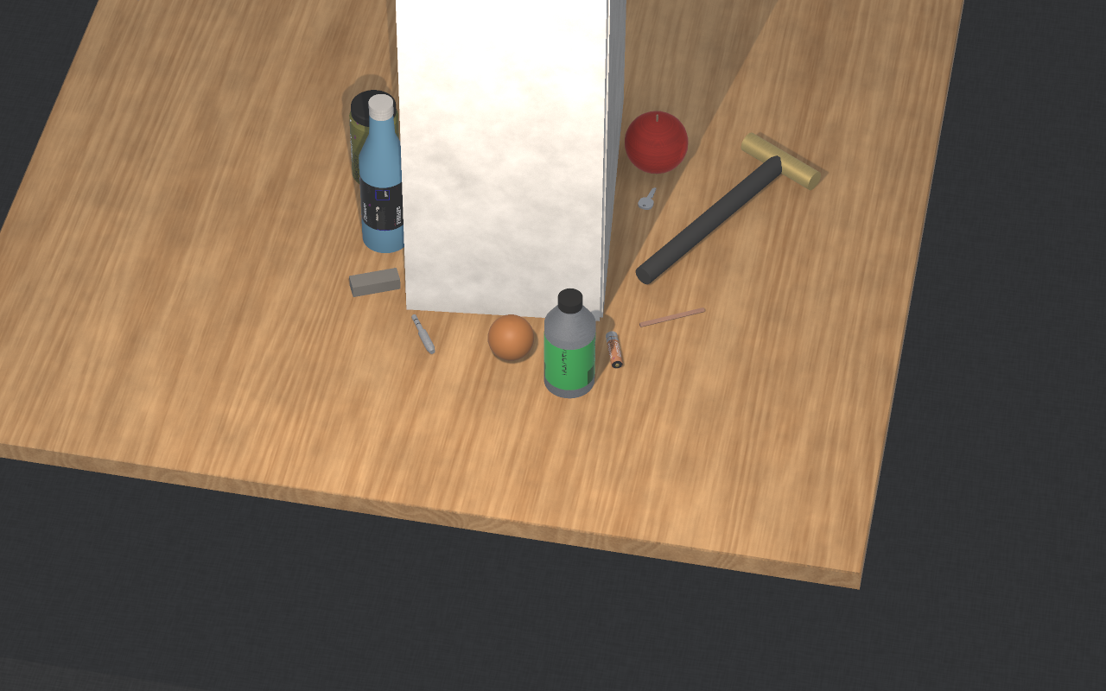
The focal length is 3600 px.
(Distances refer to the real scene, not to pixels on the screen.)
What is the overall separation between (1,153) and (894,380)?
1.74 meters

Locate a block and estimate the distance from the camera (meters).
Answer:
[374, 282], 4.466 meters

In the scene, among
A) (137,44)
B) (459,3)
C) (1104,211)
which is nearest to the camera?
(459,3)

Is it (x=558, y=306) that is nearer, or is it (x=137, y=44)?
(x=558, y=306)

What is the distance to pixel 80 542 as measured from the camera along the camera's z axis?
16.402 ft

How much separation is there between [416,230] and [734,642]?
863 mm

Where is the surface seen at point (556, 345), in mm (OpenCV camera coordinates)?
(4, 1, 4297)

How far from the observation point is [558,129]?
13.827 ft

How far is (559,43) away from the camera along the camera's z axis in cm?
411.5

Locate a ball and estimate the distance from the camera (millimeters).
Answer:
(511, 337), 4359 millimeters

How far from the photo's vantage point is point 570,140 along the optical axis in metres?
4.22

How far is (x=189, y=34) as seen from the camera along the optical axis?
480.1 centimetres

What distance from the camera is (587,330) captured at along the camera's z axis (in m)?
4.29

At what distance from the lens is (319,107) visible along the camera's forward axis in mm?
4706

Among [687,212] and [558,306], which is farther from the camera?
[687,212]

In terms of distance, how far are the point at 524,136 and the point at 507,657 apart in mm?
923

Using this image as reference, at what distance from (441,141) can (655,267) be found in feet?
1.24

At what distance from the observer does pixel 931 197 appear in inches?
215.50

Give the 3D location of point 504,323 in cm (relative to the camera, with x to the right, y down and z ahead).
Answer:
(-5.9, -2.7, 436.6)
